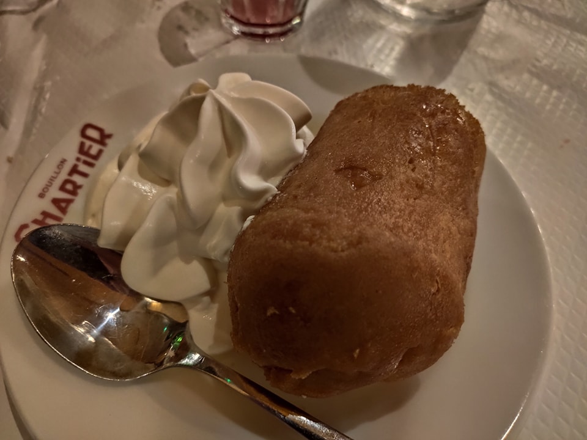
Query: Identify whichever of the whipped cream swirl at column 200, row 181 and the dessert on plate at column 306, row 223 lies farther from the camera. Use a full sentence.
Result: For the whipped cream swirl at column 200, row 181 versus the dessert on plate at column 306, row 223, the deeper object is the whipped cream swirl.
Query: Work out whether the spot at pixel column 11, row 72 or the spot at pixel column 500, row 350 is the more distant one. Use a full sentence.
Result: When the spot at pixel column 11, row 72 and the spot at pixel column 500, row 350 are compared by camera distance, the farther is the spot at pixel column 11, row 72.
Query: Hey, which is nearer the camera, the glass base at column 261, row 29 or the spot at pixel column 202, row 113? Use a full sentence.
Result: For the glass base at column 261, row 29 versus the spot at pixel column 202, row 113, closer to the camera is the spot at pixel column 202, row 113.
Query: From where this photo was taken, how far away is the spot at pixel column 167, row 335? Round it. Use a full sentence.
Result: The camera is separated from the spot at pixel column 167, row 335 by 9 inches.
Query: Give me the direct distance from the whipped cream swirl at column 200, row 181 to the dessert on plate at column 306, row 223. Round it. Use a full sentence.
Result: Between the whipped cream swirl at column 200, row 181 and the dessert on plate at column 306, row 223, the distance is 2 inches.
